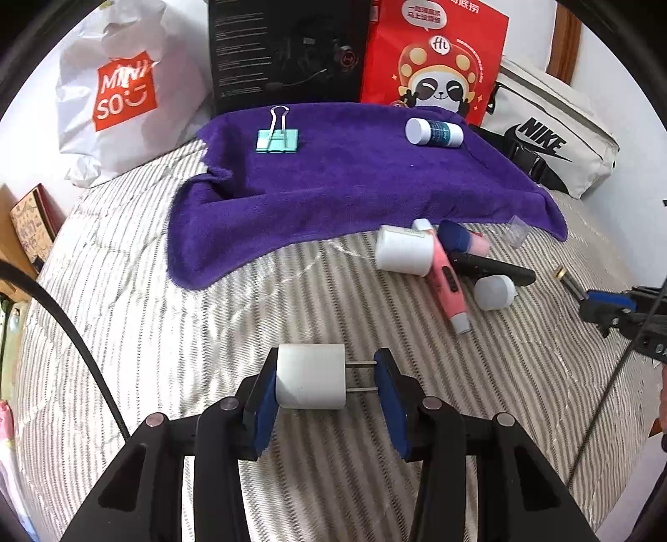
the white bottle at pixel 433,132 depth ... 10.0 inches.
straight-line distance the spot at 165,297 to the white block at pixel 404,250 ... 6.1 inches.
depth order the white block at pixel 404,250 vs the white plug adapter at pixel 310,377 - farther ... The white block.
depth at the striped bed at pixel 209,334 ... 5.2 inches.
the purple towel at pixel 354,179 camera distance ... 8.4 inches.
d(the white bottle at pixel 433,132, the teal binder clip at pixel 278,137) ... 7.4 inches.
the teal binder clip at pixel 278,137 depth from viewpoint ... 9.0 inches.
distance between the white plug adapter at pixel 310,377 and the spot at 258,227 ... 3.8 inches.
